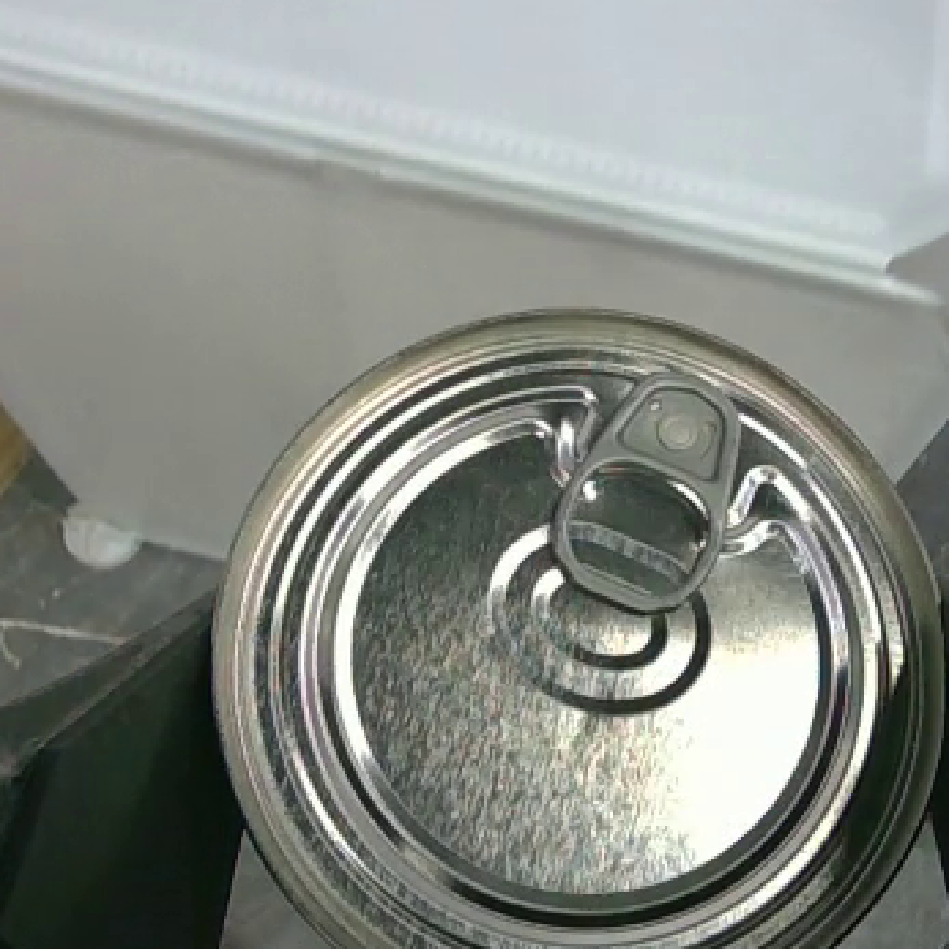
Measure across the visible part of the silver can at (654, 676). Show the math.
Physical span ≈ 8.0 cm
Opposite edges: (217, 676), (939, 676)
Span in pixels = 939 - 217 = 722 px
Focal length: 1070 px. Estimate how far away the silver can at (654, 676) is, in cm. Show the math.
Distance = focal length · physical span / span in pixels = 1070 · 8.0 / 722 = 11.9 cm
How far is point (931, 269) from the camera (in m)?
0.235
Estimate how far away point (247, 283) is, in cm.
28.1
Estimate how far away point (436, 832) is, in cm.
11.2
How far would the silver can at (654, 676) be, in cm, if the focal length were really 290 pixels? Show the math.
Distance = focal length · physical span / span in pixels = 290 · 8.0 / 722 = 3.2 cm
